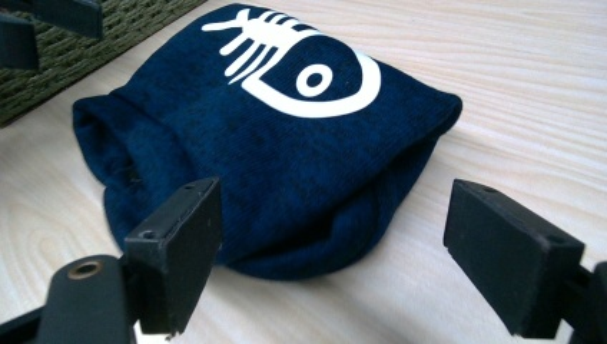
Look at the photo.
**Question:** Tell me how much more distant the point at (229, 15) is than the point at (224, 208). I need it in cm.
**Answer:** 9.7 centimetres.

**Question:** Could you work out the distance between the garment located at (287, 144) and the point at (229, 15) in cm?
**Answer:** 14.1 centimetres.

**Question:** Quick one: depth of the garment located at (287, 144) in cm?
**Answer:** 15.3 centimetres.

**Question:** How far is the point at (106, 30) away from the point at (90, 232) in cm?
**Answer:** 22.7 centimetres.

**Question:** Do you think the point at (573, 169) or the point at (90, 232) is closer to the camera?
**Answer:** The point at (573, 169).

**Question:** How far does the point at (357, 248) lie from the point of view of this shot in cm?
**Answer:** 14.3 centimetres.

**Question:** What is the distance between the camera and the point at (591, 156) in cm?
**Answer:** 16.9 centimetres.

